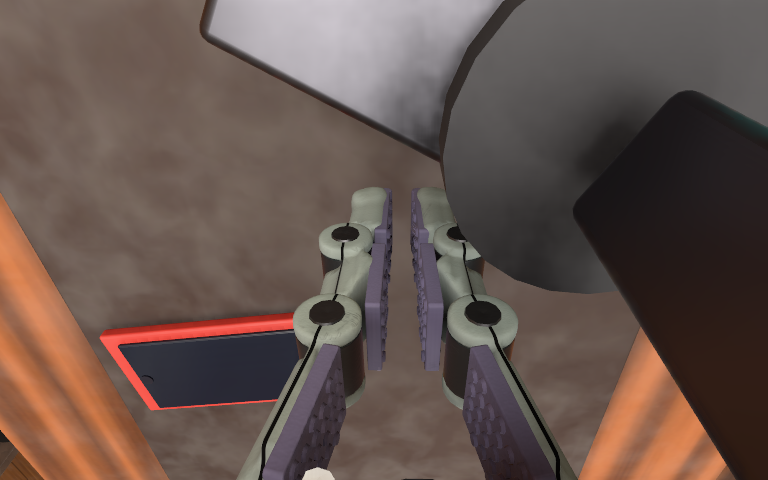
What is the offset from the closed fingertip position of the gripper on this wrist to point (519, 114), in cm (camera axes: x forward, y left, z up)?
(-8.1, -1.2, 1.8)

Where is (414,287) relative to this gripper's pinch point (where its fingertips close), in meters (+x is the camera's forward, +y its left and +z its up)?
(0.115, -0.012, -0.026)

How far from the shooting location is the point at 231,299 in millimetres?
262

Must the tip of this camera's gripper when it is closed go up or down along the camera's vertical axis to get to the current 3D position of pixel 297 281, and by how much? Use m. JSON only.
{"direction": "down", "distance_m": 0.023}

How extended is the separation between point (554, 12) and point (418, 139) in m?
0.025

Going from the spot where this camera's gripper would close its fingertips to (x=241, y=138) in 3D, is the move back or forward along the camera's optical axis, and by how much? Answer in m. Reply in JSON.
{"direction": "forward", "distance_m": 0.065}

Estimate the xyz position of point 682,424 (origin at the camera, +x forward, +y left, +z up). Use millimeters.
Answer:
(339, -229, -142)

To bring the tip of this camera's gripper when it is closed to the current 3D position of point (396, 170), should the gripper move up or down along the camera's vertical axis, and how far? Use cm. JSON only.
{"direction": "up", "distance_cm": 3.5}

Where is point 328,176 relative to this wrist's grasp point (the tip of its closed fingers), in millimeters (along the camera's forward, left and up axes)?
(76, 33, 32)

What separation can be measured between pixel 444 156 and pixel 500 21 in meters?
0.018

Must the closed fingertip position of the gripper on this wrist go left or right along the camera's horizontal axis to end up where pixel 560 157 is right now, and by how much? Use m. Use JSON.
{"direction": "right", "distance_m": 0.019}

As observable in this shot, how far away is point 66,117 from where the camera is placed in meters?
0.201

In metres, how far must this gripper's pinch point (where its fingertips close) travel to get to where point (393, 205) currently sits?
0.086

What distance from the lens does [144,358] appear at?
0.907 feet

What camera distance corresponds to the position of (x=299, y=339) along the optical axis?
0.303ft

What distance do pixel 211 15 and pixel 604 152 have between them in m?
0.057

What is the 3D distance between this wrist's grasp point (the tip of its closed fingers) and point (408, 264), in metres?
0.106

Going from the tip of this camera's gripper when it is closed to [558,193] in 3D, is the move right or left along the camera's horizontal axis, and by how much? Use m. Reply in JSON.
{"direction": "right", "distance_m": 0.020}

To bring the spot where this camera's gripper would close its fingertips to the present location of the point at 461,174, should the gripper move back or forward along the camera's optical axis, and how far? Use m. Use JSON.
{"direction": "back", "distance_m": 0.076}

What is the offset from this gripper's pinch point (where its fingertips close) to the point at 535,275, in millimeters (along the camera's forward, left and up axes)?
(-66, -20, -5)
